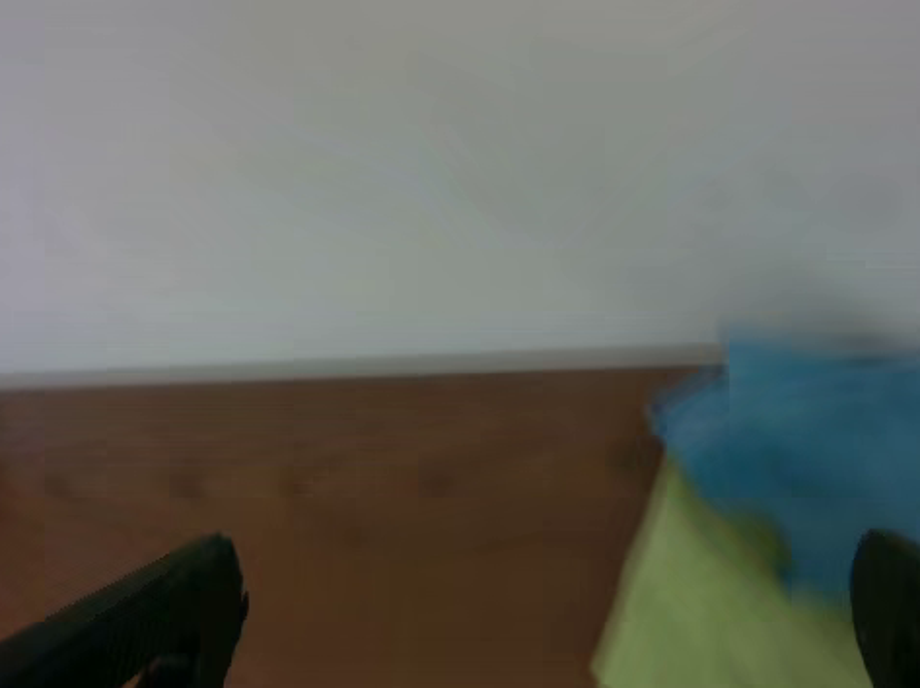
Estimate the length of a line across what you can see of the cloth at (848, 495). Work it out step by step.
Physical size ~ 13.7 cm
Opposite edges: (841, 593), (860, 359)
Size in pixels = sqrt((860 - 841)**2 + (593 - 359)**2) = 235 px
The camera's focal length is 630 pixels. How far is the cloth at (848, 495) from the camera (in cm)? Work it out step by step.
Distance from the camera = focal length * physical size / size in pixels = 630 * 13.7 / 235 = 36.7 cm
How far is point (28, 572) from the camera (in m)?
0.437
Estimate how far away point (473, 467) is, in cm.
43.9
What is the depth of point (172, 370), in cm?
56.4
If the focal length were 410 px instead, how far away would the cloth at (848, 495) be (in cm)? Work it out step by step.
Distance from the camera = focal length * physical size / size in pixels = 410 * 13.7 / 235 = 23.9 cm
